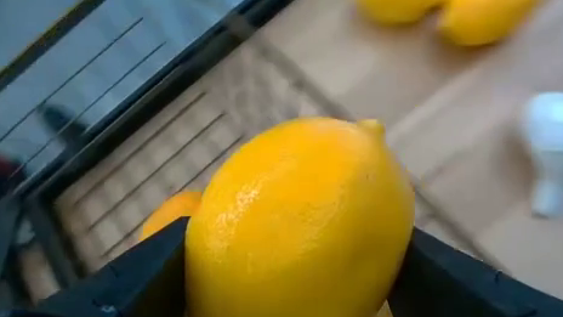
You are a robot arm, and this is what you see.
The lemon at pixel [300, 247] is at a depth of 7.7 cm.
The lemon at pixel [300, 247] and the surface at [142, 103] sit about 29.0 cm from each other.
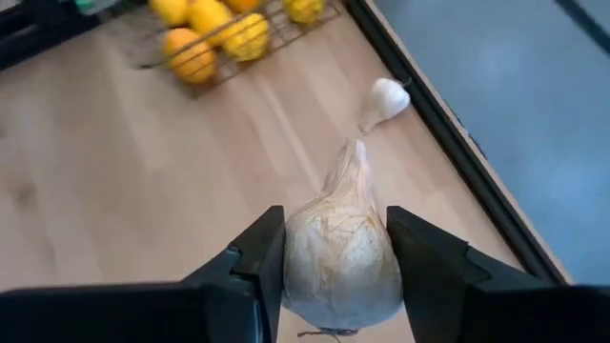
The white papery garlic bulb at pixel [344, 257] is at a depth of 8.6 cm.
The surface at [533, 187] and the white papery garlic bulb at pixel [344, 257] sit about 119.2 cm from each other.
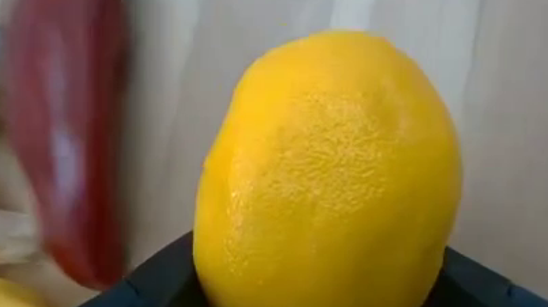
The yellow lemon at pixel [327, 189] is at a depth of 6.8 cm.
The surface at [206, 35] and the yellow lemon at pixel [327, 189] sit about 10.2 cm from each other.
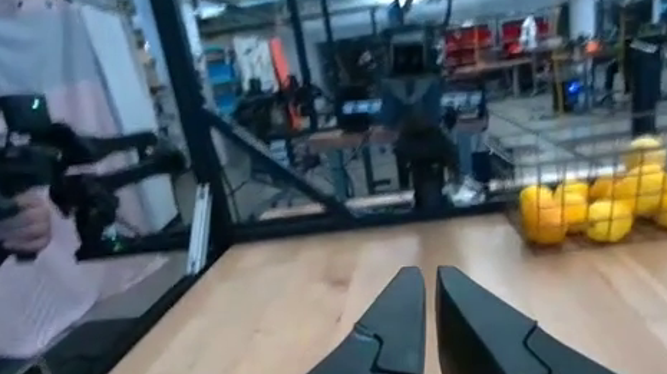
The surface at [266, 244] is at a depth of 77.6 cm.
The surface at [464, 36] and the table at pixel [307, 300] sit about 425.8 cm from each other.
